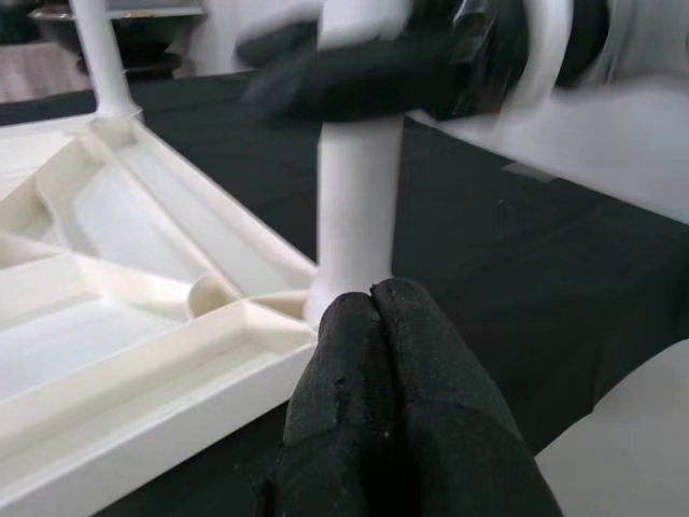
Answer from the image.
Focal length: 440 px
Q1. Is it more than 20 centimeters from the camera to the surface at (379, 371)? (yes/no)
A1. no

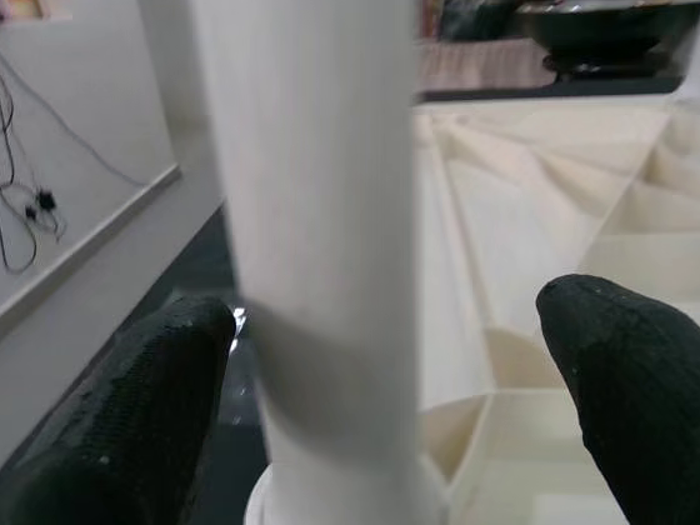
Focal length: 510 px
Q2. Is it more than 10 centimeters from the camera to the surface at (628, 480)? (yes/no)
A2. no

